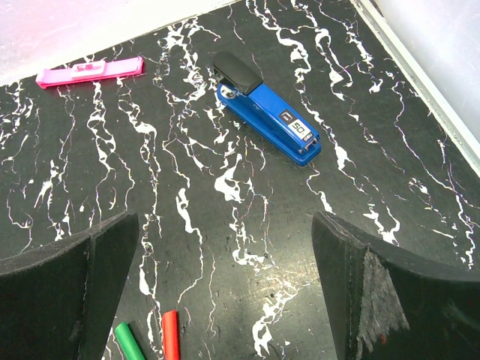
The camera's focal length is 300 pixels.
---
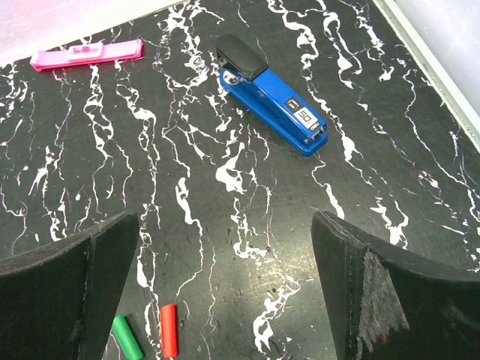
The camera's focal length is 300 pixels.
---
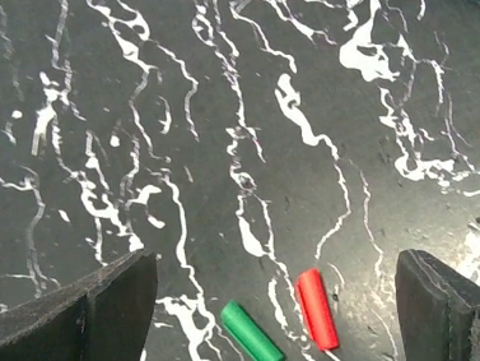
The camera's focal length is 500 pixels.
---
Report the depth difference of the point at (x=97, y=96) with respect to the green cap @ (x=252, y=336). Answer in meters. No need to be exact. ~0.10 metres
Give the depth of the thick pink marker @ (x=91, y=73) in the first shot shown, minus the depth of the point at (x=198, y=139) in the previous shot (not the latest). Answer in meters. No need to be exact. 0.08 metres
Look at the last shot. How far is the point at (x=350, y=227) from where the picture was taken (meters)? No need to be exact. ~0.27 metres
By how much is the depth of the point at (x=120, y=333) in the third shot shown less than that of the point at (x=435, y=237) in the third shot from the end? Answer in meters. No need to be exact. 0.15 metres
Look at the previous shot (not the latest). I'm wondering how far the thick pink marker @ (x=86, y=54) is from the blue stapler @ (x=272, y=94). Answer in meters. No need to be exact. ~0.28 metres
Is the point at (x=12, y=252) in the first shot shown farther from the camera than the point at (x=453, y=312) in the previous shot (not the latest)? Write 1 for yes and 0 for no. 1
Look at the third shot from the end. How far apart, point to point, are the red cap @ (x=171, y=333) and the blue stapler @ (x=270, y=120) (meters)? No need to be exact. ~0.22 metres
